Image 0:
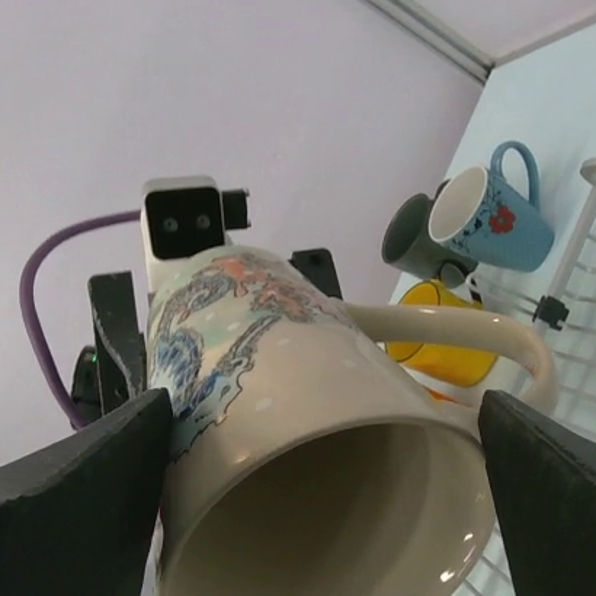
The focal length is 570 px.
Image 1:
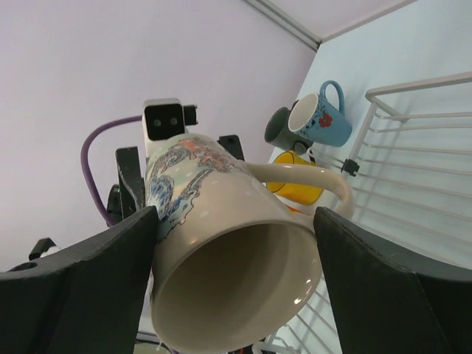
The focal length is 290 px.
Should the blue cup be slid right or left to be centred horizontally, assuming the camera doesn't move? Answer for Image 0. Left.
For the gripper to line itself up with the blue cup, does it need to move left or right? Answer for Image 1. Right.
